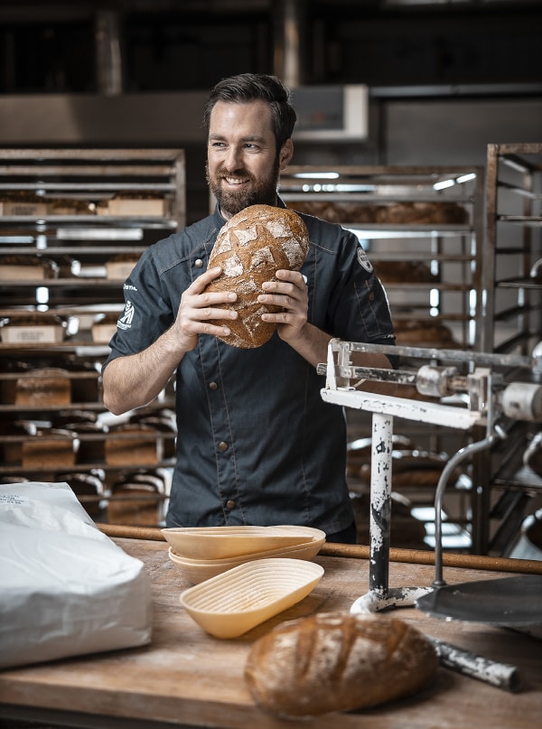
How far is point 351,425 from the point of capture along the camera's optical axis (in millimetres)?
4535

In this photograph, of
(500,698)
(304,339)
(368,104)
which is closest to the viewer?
(500,698)

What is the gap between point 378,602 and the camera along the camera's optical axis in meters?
1.28

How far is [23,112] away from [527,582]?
4.06m

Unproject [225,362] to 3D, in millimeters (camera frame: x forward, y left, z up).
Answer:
(1843, 102, 4)

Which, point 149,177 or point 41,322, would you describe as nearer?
point 41,322

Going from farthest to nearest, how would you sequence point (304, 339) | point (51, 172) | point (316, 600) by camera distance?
point (51, 172) > point (304, 339) > point (316, 600)

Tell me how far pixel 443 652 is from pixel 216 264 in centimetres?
82

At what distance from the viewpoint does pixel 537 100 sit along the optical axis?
4.91 m

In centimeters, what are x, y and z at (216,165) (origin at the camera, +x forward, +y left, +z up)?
(175, 12, 42)

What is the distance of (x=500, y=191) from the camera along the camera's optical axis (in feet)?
16.2

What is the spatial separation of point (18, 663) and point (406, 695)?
51 cm

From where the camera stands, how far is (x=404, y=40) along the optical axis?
208 inches

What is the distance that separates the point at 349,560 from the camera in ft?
5.06

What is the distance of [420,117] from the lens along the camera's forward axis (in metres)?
5.01

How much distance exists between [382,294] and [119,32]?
12.2 feet

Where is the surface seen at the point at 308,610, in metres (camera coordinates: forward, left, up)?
(1.29, -0.06, -0.39)

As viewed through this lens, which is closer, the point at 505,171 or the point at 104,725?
the point at 104,725

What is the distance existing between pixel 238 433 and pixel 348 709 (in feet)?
3.01

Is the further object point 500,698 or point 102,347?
point 102,347

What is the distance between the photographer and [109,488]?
3.88 m

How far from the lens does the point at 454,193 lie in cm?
495

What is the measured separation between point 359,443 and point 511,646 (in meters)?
2.63
